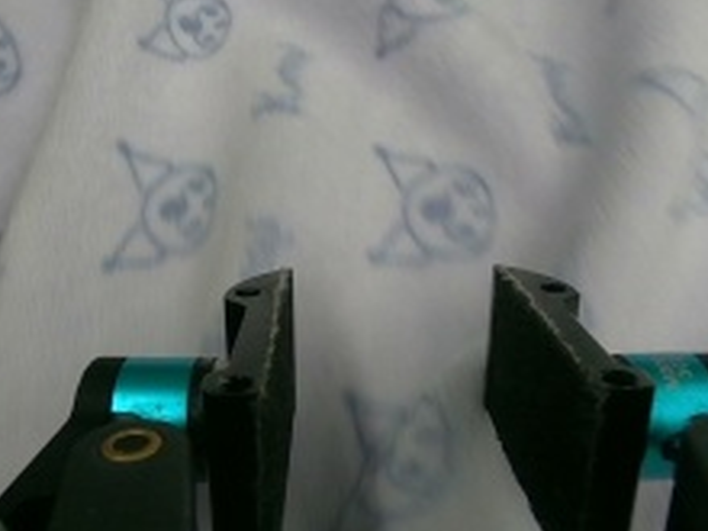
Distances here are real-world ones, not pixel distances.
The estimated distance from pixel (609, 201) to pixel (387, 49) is 6.4 cm.
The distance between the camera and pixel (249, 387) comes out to 7.4 cm.
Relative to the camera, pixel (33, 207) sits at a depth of 14.6 cm.
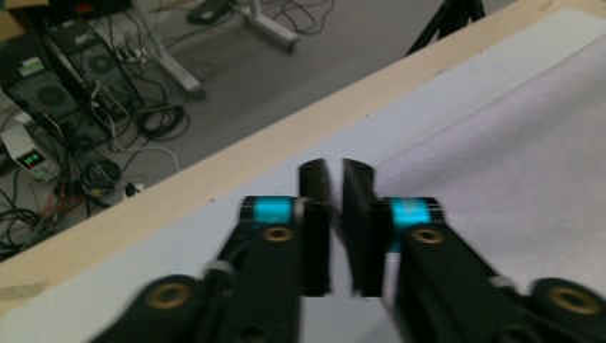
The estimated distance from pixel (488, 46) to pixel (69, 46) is 144.4 cm.
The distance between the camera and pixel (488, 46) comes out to 45.7 cm.
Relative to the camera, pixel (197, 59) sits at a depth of 167.9 cm.
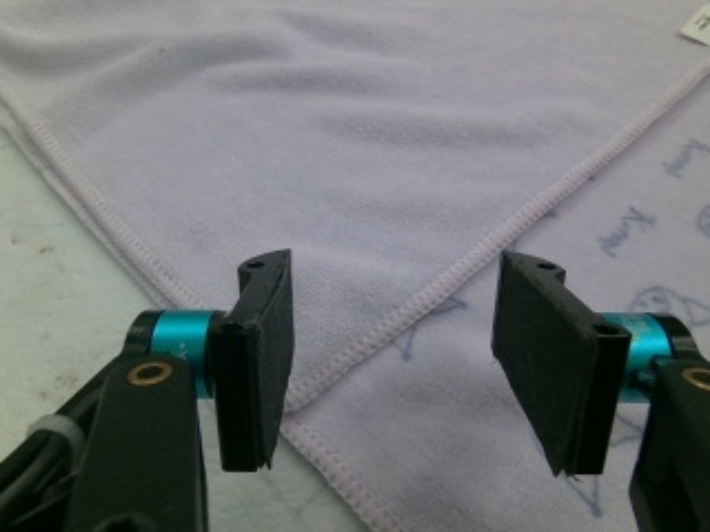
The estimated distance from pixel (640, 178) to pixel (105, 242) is 20.1 cm.
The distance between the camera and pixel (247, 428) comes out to 7.5 cm.
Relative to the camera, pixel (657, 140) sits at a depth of 20.0 cm.
